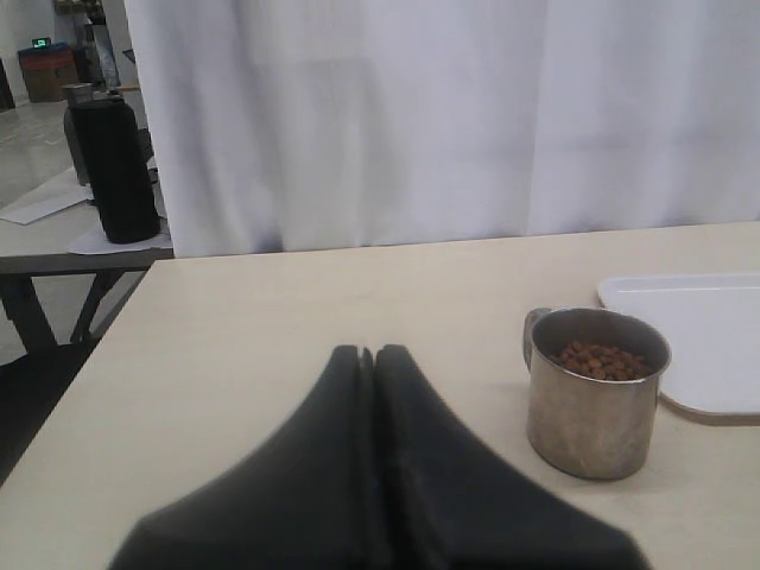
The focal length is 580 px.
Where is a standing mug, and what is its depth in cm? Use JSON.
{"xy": [594, 398], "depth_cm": 33.6}
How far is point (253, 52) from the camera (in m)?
0.594
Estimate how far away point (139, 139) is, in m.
0.760
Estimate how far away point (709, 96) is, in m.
0.635
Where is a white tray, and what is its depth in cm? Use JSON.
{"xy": [713, 344], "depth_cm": 48.6}
